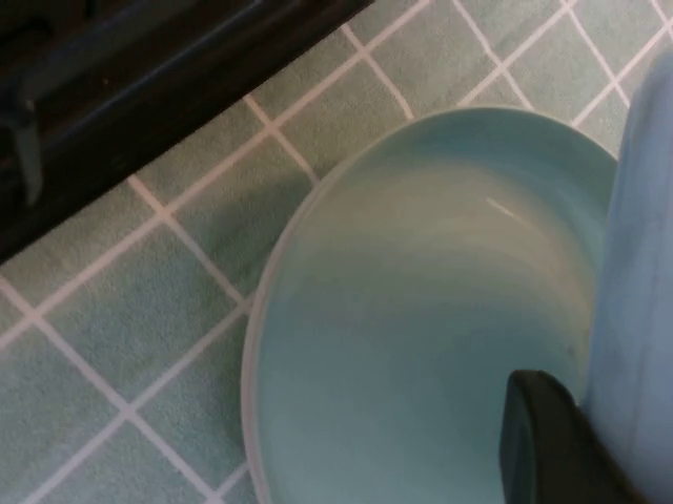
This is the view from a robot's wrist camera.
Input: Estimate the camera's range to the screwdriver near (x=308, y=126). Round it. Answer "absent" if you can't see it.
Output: absent
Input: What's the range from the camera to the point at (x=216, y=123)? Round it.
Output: Measured from the camera, the point at (x=216, y=123) is 9 inches away.
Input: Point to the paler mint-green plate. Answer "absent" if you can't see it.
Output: (x=421, y=315)
